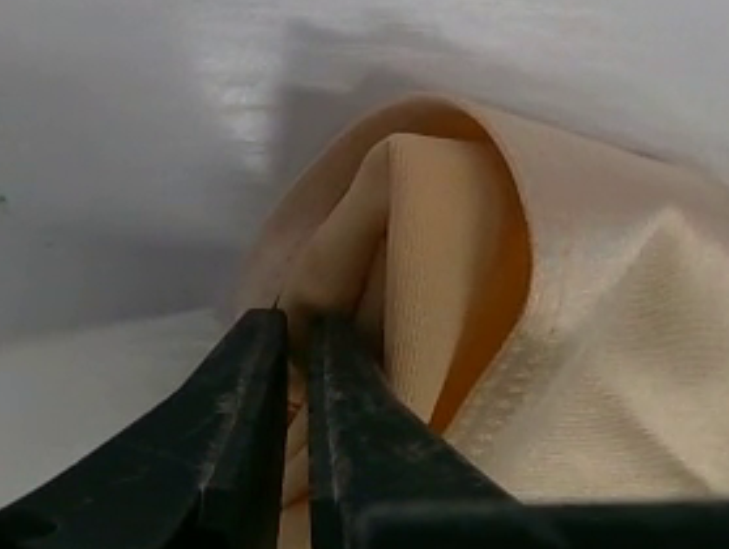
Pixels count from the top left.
[request] Camera-to-pixel (x=126, y=291) range (inches)? Roughly is fine. Number only.
[reply] 6
[request] How far from the camera would you say pixel (x=228, y=252) is (inches)? Roughly is fine. Number only.
[reply] 6
[request] Along the viewing direction, how far away is pixel (x=424, y=129) (inches)? Roughly is fine. Number only.
[reply] 6
